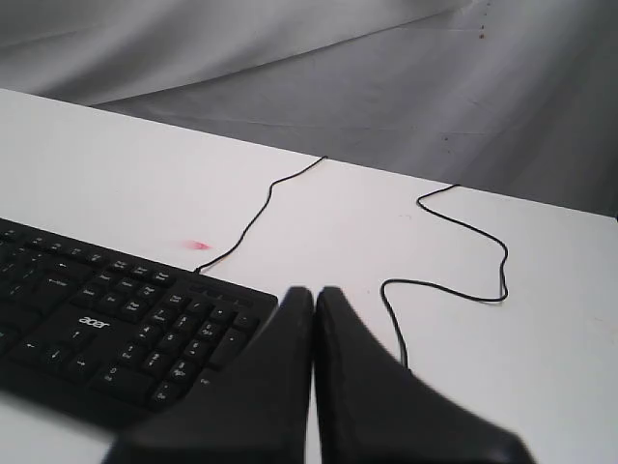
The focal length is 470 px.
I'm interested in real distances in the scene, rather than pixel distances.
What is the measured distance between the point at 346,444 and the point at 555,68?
121.0 centimetres

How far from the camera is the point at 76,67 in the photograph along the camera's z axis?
4.210 feet

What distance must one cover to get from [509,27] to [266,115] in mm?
609

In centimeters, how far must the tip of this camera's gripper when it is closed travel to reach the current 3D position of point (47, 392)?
25.0

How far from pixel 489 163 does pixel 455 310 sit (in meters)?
0.852

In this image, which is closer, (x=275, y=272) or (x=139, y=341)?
(x=139, y=341)

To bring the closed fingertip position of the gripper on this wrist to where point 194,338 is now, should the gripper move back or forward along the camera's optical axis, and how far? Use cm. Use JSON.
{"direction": "forward", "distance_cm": 21.8}

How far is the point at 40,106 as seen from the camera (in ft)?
2.501

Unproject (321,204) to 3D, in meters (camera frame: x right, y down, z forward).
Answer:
(0.016, -0.009, 0.587)

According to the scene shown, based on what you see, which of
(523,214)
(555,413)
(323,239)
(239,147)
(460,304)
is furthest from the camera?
(239,147)

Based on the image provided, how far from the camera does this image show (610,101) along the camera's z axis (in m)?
1.076

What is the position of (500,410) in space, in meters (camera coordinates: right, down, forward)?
(0.139, 0.143, 0.347)

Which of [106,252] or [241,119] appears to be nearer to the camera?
[106,252]

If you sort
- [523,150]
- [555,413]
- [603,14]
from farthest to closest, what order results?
[523,150], [603,14], [555,413]

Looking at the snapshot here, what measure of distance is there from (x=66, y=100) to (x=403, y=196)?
1.109 m

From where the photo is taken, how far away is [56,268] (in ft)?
1.262

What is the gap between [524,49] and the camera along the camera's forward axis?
1071mm

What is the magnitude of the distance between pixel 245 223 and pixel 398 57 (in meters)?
0.765

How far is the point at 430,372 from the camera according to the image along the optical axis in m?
0.369

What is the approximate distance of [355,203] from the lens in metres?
0.599

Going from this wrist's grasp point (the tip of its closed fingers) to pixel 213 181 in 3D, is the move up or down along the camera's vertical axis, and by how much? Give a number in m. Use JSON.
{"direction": "up", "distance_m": 0.073}

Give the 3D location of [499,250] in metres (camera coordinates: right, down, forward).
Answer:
(0.215, 0.044, 0.537)

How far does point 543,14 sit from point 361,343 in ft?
3.802

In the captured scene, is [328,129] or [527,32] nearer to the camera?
[527,32]

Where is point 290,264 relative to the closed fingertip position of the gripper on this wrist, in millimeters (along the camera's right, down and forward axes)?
(-19, 18, 351)

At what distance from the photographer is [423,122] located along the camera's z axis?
1.188 meters

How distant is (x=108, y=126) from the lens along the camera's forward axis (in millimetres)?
724
